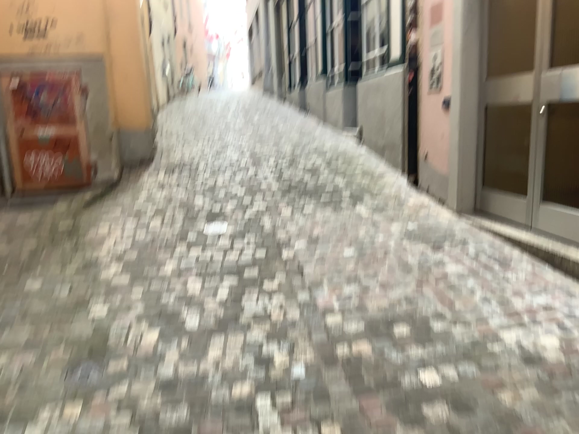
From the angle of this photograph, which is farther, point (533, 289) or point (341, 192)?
point (341, 192)

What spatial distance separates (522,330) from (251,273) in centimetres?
161

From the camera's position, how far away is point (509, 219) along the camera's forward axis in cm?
366

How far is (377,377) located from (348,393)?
0.17 m

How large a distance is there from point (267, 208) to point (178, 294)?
5.83 feet

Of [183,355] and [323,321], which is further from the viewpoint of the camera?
[323,321]

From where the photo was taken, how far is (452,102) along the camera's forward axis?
4.04 metres

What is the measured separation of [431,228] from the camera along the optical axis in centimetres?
390

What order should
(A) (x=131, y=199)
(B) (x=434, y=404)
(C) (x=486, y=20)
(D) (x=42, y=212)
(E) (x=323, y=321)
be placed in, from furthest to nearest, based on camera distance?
1. (A) (x=131, y=199)
2. (D) (x=42, y=212)
3. (C) (x=486, y=20)
4. (E) (x=323, y=321)
5. (B) (x=434, y=404)

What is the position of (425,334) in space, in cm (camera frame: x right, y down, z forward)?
(69, 58, 238)

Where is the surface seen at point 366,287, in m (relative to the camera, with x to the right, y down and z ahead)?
(0.49, 0.42, 2.92)

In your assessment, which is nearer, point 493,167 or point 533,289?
point 533,289

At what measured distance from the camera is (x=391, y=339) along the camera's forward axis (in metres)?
2.36

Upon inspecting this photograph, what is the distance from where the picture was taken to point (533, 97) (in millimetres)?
3275

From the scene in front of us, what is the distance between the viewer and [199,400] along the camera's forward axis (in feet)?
6.40

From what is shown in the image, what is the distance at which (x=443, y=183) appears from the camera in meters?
4.37

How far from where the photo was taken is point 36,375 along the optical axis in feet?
6.95

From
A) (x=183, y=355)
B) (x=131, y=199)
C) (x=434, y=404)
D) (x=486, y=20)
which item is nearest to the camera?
(x=434, y=404)

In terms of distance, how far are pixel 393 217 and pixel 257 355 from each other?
2.30m

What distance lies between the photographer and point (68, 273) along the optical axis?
3.15 meters

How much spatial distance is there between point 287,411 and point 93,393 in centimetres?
81

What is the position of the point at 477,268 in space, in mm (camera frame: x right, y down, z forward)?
(1236, 333, 3107)

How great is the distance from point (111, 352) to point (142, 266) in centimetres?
102
